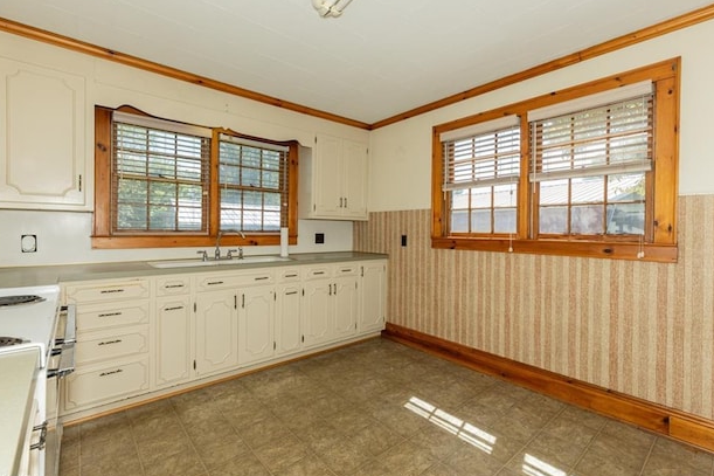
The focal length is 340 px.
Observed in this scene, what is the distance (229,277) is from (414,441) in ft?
5.97

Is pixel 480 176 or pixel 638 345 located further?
pixel 480 176

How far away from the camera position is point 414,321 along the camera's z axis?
12.1 feet

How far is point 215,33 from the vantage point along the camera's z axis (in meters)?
2.30

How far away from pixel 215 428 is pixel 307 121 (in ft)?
9.68

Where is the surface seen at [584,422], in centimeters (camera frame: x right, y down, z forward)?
(151, 122, 221)

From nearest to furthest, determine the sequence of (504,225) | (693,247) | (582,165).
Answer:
(693,247) → (582,165) → (504,225)

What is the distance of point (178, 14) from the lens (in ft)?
6.96

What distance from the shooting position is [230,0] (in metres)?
1.98

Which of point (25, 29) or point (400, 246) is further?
point (400, 246)

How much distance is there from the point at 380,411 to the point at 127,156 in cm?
281

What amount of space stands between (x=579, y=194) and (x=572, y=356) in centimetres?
121

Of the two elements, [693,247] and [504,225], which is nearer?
[693,247]

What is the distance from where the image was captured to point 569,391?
247cm

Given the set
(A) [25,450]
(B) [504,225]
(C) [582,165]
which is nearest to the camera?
(A) [25,450]

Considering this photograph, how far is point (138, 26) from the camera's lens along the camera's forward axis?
224 cm

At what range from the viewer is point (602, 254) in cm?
233

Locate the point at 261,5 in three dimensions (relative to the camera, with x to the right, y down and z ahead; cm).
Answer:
(-57, -139, 202)

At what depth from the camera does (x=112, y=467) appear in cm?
182

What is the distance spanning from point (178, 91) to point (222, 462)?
2.78 meters

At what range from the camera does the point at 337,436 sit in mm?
2078

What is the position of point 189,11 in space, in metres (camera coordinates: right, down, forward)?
(-1.03, -1.39, 2.08)

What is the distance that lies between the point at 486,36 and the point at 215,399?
322 centimetres
